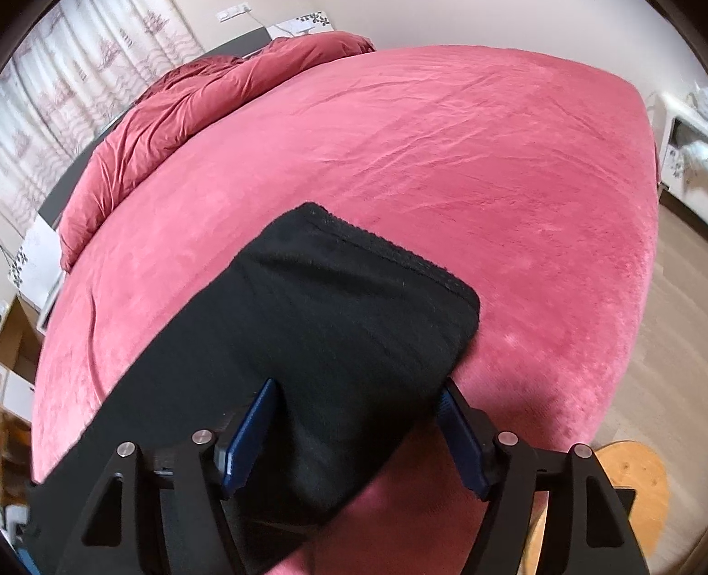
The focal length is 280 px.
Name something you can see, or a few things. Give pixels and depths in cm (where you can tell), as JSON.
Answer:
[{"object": "ribbed band", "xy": [391, 248]}, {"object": "crumpled pink duvet", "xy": [173, 106], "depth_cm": 80.5}, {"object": "round wooden stool", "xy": [638, 480]}, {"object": "cardboard box", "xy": [13, 344]}, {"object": "pants", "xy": [355, 307], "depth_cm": 13.5}, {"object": "bed", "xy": [446, 147], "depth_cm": 23.0}]

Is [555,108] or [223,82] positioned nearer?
[555,108]

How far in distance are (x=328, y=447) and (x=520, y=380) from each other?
0.091m

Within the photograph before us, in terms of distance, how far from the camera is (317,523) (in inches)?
3.65

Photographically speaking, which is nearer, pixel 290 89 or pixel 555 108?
pixel 555 108

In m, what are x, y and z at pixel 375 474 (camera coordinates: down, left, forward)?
(0.082, -0.010, 0.103)

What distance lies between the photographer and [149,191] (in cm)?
59.6

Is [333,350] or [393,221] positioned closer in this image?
[333,350]

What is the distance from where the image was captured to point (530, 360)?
109 millimetres

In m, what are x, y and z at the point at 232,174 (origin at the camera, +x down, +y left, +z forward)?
(-0.166, 0.175, 0.357)

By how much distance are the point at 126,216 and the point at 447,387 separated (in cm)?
84.5

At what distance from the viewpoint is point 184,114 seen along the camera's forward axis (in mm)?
807

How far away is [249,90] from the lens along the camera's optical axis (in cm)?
87.6

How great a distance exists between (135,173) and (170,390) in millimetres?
1113

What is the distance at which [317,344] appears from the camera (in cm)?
13.1

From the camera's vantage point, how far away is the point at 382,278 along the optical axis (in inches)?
5.41

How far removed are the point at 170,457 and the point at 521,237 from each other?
0.669 feet

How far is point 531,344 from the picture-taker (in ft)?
0.371
